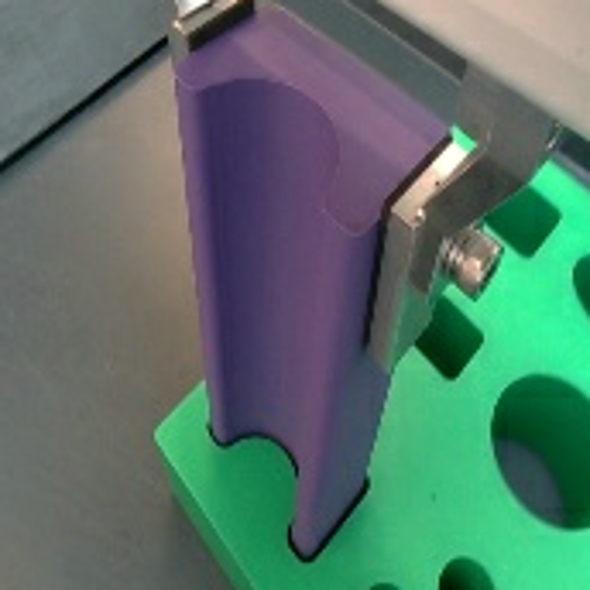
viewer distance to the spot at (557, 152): 37 cm.
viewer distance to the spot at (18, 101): 35 cm.
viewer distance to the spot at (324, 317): 12 cm.
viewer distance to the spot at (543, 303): 25 cm.
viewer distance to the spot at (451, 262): 11 cm.
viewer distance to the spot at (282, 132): 13 cm.
